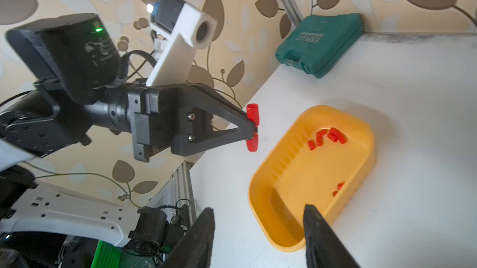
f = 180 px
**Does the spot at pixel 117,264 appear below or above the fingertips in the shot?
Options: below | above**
below

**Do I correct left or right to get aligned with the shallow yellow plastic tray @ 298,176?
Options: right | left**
right

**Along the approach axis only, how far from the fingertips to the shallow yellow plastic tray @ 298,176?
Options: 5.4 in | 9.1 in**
9.1 in

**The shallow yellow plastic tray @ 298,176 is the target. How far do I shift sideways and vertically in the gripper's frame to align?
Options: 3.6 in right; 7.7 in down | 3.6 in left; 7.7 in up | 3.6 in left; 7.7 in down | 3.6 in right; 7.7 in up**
3.6 in right; 7.7 in down

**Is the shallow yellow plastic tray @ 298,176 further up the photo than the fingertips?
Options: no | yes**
yes

